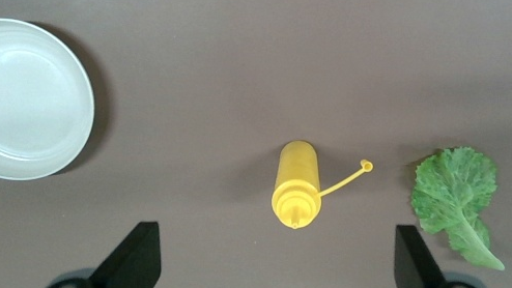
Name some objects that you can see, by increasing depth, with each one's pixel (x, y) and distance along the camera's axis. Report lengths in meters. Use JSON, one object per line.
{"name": "yellow squeeze bottle", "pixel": [296, 197], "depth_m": 0.374}
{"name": "green lettuce leaf", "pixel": [452, 186], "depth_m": 0.511}

